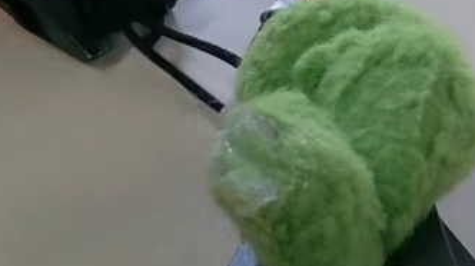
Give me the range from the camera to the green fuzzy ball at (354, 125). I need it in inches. It's 3 in away.
